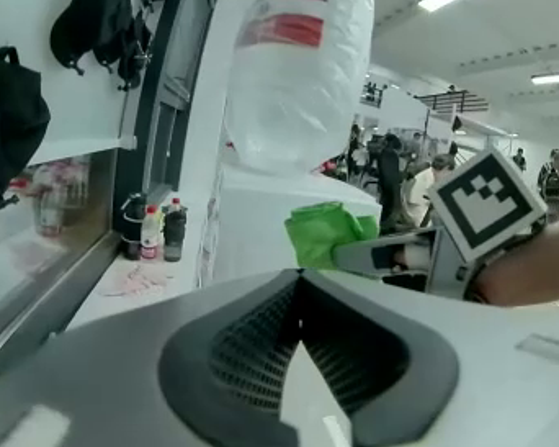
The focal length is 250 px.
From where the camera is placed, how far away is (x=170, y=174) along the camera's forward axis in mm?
1849

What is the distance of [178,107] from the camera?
4.851ft

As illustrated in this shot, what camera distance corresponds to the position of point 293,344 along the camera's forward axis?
118 millimetres

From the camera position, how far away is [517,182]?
12.3 cm

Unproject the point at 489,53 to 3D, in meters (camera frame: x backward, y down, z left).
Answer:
(-2.393, -2.387, -3.292)

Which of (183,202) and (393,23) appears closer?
(183,202)

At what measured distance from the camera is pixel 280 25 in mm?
302

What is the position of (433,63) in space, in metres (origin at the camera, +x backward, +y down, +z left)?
(-3.277, -2.731, -2.827)

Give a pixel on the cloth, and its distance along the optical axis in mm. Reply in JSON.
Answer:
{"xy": [329, 230], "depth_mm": 258}

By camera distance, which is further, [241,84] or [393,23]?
[393,23]

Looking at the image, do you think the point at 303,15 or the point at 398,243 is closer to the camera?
the point at 398,243

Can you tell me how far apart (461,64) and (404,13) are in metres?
1.96

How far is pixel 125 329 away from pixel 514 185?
0.21 m

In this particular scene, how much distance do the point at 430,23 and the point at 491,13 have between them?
2.717 ft

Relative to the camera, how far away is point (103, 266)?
2.539 feet

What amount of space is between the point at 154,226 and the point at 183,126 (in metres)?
1.17

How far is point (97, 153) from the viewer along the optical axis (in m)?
0.80

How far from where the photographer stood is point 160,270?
0.89m
